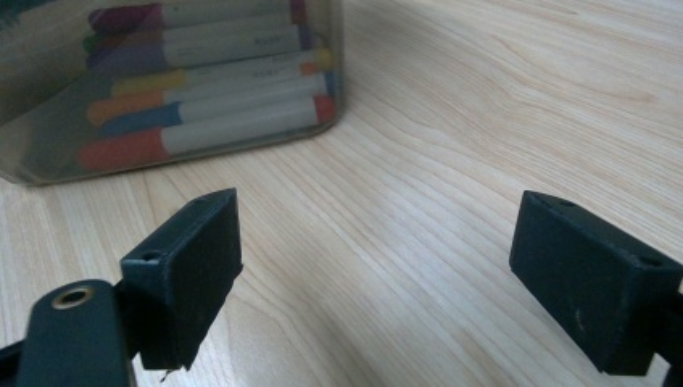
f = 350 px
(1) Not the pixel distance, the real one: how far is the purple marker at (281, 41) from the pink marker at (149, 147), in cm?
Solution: Approx. 9.5 centimetres
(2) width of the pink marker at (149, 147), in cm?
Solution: Approx. 1.4 centimetres
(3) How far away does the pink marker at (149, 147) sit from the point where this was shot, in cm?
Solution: Approx. 18.4 centimetres
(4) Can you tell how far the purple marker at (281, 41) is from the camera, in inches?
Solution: Approx. 8.1 inches
